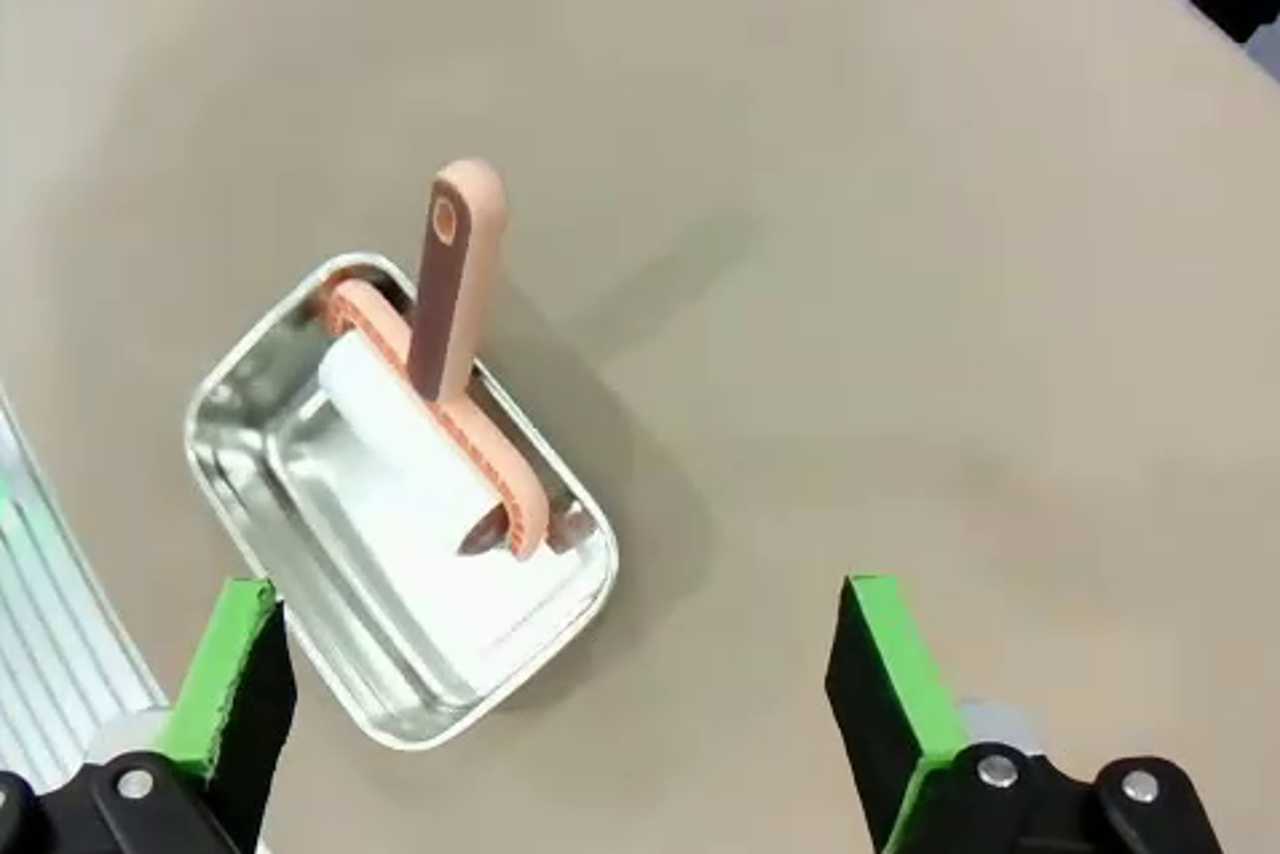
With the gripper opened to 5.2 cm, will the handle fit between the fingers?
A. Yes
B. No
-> A
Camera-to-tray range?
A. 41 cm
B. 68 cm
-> A
